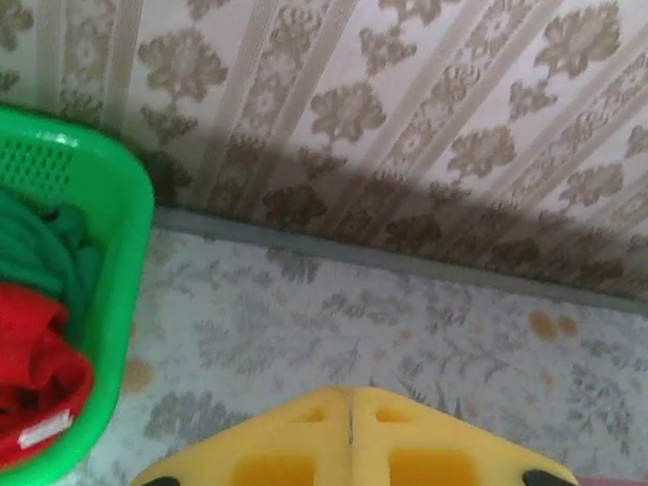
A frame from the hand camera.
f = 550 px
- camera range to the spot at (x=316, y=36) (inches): 16
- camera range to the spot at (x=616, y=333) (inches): 27
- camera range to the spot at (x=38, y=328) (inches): 13
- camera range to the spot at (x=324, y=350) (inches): 21
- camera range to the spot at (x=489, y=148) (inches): 20
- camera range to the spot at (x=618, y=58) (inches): 17
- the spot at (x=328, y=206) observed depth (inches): 23
